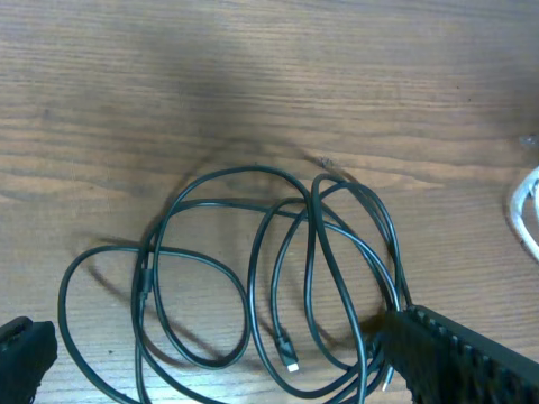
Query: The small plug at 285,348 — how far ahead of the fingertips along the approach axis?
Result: Approx. 5.1 in
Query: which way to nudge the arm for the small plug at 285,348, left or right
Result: Right
